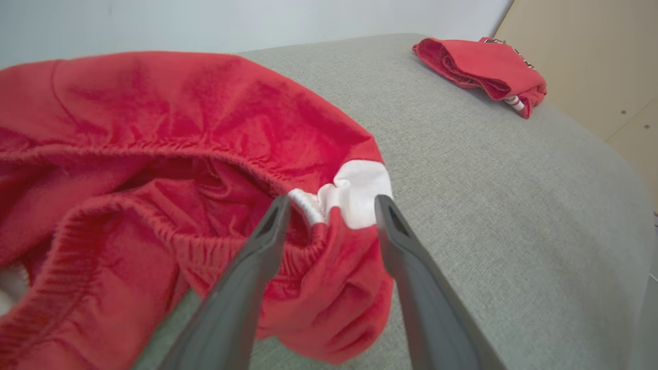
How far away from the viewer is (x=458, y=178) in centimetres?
22.9

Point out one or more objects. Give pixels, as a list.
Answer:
- waistband [154, 147]

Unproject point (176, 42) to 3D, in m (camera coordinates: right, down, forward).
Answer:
(-0.243, -0.220, 0.400)

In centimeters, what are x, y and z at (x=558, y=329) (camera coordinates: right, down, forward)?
(15.6, 10.2, 15.8)

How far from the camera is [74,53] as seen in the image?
0.331 meters

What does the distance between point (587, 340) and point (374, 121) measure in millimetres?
237

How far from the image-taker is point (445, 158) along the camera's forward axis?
24.4 centimetres

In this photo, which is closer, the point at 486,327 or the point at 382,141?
the point at 486,327

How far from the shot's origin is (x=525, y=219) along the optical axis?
0.712ft

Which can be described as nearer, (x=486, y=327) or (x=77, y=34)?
(x=486, y=327)

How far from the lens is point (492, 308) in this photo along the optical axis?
15.6 centimetres

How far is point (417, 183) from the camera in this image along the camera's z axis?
0.209 metres

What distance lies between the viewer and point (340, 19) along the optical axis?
0.545m

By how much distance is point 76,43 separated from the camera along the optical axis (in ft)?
1.074

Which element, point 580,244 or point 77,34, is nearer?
point 580,244

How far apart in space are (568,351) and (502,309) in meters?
0.052

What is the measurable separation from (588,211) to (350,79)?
0.307m

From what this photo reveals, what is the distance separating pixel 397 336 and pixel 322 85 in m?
0.264
